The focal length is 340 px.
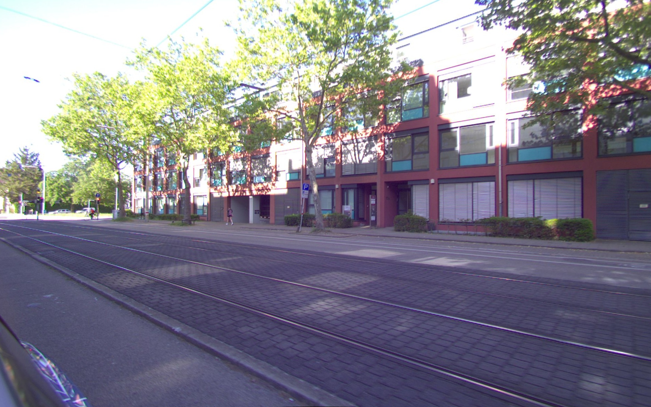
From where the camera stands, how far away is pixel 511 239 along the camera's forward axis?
14.9m

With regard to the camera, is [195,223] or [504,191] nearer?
[504,191]

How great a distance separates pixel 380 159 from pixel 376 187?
3923 millimetres

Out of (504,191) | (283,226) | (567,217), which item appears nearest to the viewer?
(567,217)

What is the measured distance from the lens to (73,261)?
865 cm

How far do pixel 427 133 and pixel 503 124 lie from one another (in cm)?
442

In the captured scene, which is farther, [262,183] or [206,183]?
[206,183]

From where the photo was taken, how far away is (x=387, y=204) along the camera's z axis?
23166mm

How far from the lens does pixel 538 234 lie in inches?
624

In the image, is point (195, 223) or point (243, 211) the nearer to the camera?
point (195, 223)

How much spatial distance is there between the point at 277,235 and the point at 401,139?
39.0ft

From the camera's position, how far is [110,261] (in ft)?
28.2

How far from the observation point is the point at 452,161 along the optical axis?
959 inches

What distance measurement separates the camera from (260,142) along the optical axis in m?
23.1

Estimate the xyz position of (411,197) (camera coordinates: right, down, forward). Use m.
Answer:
(6.31, -0.31, 23.36)

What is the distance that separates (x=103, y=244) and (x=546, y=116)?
697 inches

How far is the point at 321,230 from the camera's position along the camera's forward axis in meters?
19.9

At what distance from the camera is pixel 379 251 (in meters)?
11.6

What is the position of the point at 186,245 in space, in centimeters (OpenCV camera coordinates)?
(-493, 154, 1250)

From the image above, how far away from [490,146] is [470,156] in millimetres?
4437

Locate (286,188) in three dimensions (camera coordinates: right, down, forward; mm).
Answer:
(-2972, -1175, 29603)

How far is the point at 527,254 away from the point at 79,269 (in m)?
12.6

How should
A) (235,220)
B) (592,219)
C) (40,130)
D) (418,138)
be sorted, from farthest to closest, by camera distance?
1. (40,130)
2. (235,220)
3. (418,138)
4. (592,219)
